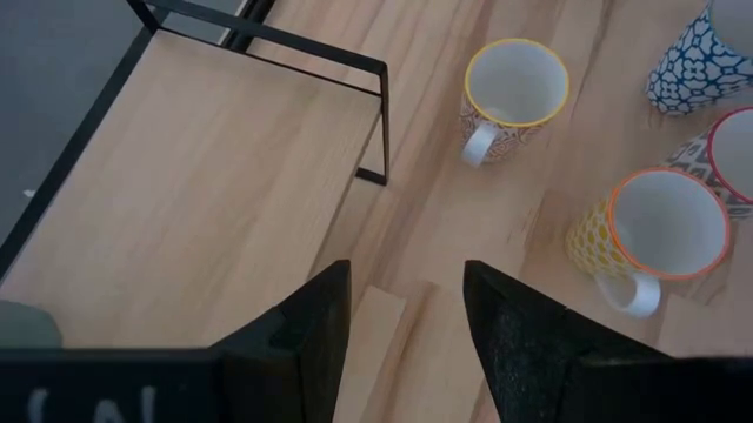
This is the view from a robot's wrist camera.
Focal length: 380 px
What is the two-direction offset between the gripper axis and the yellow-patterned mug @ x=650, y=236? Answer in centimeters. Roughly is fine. Right: 21 cm / down: 6 cm
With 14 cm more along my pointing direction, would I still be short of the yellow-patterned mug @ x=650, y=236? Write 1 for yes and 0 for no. 1
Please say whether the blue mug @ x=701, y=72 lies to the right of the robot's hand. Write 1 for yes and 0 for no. 1
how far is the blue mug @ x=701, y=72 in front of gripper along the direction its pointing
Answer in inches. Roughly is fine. 11 in
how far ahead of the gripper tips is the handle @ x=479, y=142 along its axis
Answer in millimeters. 223 mm
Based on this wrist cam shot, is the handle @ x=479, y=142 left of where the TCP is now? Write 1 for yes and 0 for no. 0
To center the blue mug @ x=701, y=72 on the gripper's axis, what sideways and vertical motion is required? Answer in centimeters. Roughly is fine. Right: 29 cm / up: 6 cm
